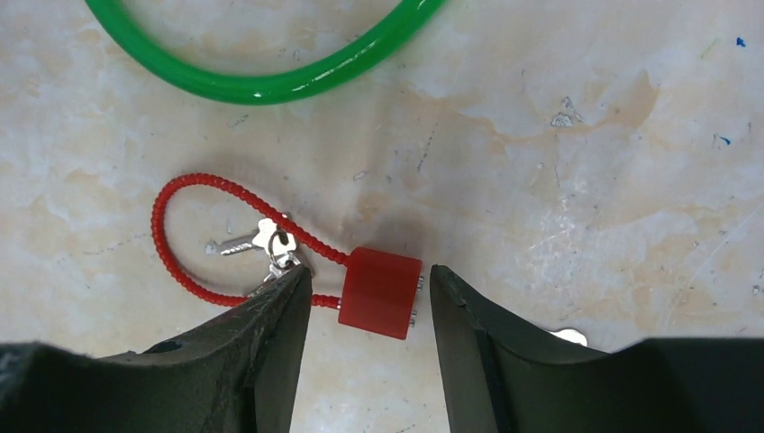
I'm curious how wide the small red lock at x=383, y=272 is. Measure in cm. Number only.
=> 3.1
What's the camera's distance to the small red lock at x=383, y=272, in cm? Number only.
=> 16.6
